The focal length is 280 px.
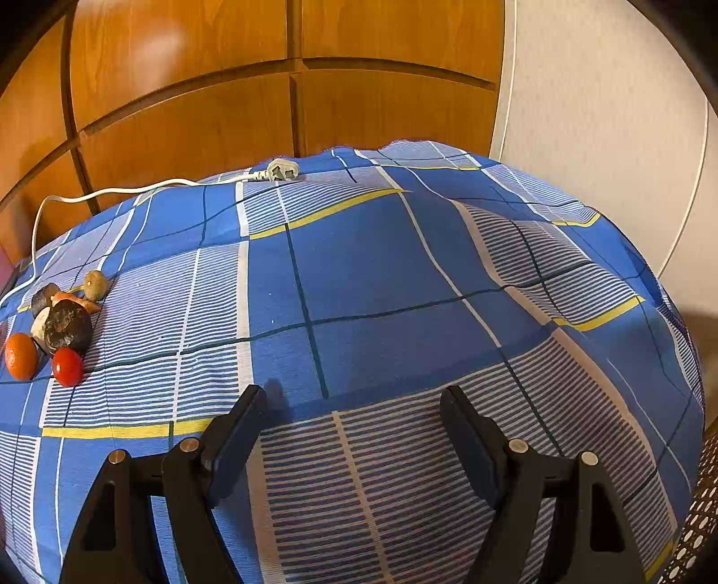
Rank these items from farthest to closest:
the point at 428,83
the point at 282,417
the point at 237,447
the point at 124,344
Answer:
the point at 428,83 > the point at 124,344 > the point at 282,417 > the point at 237,447

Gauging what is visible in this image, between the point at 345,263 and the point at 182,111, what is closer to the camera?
the point at 345,263

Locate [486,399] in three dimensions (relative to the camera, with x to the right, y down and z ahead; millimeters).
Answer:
(63, 41, 117)

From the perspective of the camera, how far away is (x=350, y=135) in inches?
15.06

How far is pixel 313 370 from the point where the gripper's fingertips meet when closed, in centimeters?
2.2

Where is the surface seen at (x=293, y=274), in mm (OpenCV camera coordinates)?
(-40, -26, 178)

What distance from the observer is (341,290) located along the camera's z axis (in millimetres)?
168

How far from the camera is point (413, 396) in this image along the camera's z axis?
0.119m

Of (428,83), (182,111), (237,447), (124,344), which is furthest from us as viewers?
(428,83)

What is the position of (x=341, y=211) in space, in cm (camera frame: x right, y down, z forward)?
(-1.0, -8.1, 21.0)

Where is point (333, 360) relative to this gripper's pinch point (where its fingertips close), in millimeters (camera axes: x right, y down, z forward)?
(-11, -13, 4)

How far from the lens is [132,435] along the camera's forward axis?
0.310ft

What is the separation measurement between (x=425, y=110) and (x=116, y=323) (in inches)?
20.59

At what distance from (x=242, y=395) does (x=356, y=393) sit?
0.163 feet

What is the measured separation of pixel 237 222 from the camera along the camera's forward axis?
223 millimetres

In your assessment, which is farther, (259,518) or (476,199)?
(476,199)

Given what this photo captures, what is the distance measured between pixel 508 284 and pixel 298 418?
0.530 ft

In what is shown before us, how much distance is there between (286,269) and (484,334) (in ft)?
0.433

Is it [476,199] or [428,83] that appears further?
[428,83]

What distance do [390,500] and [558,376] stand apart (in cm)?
10.9

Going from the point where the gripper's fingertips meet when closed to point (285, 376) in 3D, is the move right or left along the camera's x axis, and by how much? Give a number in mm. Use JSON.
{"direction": "left", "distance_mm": 33}

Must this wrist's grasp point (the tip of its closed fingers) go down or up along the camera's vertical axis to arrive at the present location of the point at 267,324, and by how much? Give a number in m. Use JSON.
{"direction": "up", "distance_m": 0.030}

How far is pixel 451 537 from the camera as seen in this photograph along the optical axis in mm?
73

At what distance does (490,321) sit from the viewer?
15.0 cm

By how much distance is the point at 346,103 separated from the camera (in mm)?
339

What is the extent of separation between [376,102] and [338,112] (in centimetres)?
6.6

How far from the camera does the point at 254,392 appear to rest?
0.103 metres
